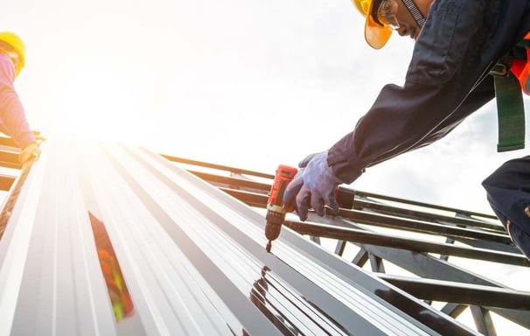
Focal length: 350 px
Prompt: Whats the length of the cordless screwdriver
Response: 198 millimeters

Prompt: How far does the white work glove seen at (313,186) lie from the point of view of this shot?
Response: 826 millimeters

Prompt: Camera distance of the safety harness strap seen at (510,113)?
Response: 713 millimeters

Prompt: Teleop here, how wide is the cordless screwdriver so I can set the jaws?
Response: 60 millimeters

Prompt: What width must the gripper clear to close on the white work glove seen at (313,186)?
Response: 104 millimeters

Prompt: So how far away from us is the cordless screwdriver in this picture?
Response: 798 millimeters

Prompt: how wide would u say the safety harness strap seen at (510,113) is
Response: 53 millimeters

